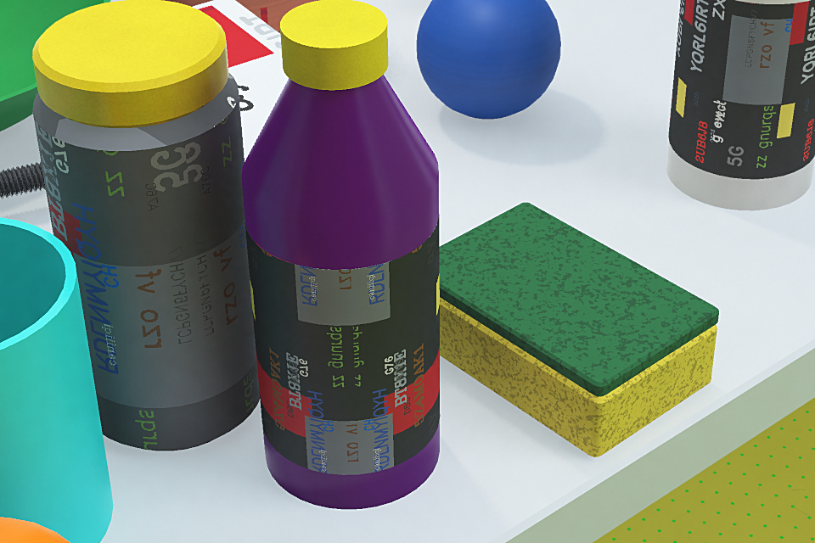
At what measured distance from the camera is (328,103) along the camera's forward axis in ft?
1.51

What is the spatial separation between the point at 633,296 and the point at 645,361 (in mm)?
34

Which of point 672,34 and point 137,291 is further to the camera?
point 672,34

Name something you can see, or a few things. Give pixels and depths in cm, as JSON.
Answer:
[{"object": "ball", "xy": [488, 54], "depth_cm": 68.8}, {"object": "jar", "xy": [152, 215], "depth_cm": 49.3}]

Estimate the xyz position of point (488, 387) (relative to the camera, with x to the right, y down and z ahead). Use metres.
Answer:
(0.028, 0.040, 0.575)

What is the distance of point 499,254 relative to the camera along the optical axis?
0.59m

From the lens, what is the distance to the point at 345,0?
0.47 m

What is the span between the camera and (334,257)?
1.551 feet

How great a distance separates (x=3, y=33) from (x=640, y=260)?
0.33m

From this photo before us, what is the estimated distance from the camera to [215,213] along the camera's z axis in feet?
1.66

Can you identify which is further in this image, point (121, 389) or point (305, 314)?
point (121, 389)

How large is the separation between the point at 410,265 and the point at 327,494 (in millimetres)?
88

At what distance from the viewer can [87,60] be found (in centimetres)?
48.2

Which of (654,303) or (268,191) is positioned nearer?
(268,191)

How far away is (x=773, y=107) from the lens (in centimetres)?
64.0

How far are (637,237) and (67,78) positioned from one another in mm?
263

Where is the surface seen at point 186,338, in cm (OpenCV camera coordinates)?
(-7.0, 2.1, 52.2)

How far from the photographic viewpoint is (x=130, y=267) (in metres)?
0.50
